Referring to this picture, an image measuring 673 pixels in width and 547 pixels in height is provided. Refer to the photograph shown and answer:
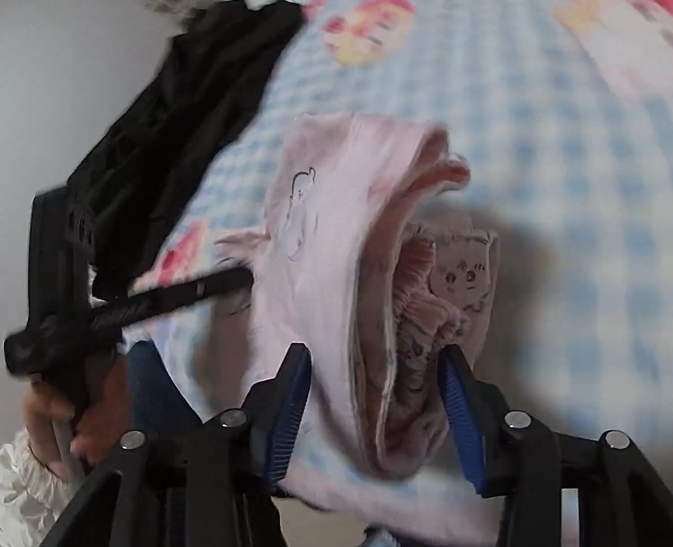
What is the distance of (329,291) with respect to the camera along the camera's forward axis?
0.347 ft

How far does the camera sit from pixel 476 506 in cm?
12.7

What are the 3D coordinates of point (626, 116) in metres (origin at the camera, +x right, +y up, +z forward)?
(0.156, 0.087, 0.128)

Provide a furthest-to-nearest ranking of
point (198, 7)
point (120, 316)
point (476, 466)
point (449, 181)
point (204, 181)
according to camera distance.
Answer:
point (198, 7) → point (204, 181) → point (120, 316) → point (449, 181) → point (476, 466)

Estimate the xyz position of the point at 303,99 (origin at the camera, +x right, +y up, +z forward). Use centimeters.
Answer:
(-3.8, 18.4, 33.8)

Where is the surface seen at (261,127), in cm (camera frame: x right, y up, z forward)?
(-8.6, 16.0, 35.9)

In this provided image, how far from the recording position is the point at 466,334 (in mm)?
126

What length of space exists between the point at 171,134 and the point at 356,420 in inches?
21.08

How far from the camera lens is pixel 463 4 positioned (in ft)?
0.84

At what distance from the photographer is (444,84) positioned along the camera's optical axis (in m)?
0.23

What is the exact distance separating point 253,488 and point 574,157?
0.645 feet

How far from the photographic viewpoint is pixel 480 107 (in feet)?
0.64

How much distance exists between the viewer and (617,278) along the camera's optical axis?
0.12m

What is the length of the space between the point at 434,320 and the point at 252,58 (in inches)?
21.36

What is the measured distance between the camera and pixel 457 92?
0.21 m

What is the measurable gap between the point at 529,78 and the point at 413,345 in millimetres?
190

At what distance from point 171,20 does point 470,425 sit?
3099mm

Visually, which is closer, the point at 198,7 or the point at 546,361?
the point at 546,361

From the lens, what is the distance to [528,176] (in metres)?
0.16

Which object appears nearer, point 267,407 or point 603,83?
point 267,407

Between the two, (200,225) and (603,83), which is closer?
(603,83)

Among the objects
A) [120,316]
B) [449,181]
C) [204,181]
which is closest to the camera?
[449,181]

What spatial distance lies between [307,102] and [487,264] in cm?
28.4
